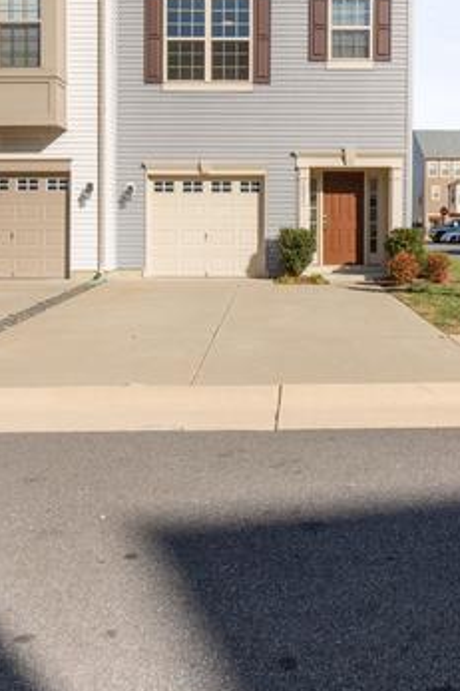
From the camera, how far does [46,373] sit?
329 inches

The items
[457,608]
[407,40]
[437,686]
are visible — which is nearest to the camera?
[437,686]

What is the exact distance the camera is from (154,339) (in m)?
10.4

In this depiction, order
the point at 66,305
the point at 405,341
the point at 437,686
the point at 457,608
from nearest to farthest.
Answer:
the point at 437,686 → the point at 457,608 → the point at 405,341 → the point at 66,305

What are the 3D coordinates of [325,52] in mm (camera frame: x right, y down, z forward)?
(2279, -6982, 17740)

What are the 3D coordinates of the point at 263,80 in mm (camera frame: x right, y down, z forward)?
(815, -6353, 17964)

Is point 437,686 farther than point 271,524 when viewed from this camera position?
No

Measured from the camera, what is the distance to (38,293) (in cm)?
1619

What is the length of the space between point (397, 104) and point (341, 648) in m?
16.5

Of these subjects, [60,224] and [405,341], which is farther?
[60,224]

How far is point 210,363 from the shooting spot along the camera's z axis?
8783 mm

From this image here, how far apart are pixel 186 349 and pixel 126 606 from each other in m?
6.15

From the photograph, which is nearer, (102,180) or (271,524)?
(271,524)

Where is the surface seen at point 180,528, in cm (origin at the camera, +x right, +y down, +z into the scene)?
(-26, 98, 442)

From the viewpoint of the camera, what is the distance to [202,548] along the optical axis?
4156 millimetres

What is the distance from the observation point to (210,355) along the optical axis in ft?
30.4

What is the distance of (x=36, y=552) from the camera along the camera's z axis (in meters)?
4.18

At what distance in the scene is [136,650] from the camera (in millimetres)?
3272

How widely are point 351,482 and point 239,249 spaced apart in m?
14.2

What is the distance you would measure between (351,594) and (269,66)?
53.3ft

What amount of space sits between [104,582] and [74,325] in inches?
322

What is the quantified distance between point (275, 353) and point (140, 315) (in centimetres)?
392

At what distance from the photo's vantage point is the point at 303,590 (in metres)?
3.68
